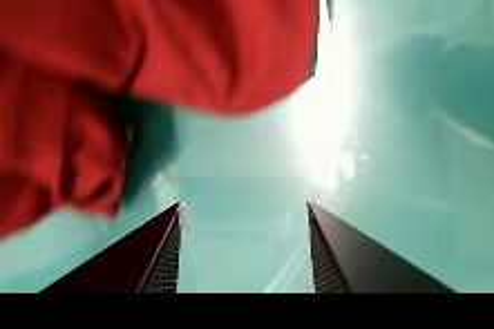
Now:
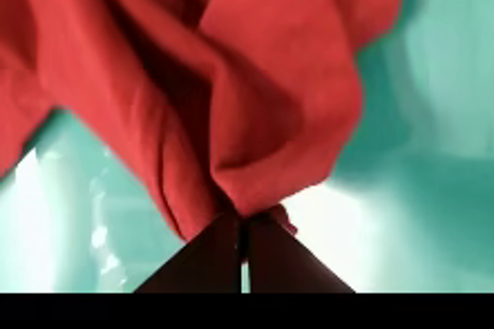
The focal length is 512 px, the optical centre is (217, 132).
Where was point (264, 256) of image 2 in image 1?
on the gripper
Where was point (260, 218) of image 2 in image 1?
on the gripper
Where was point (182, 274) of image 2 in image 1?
on the gripper
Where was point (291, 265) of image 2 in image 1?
on the gripper
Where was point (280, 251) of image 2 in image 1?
on the gripper
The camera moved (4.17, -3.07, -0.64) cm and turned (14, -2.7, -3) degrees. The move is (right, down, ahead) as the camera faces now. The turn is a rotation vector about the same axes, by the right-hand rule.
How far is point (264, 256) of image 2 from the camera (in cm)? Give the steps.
Same point in image 1: it moves with the camera, so can't triangulate
Estimated depth ~ 12.2 cm
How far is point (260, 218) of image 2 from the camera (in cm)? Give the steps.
Same point in image 1: it moves with the camera, so can't triangulate
Estimated depth ~ 14.6 cm
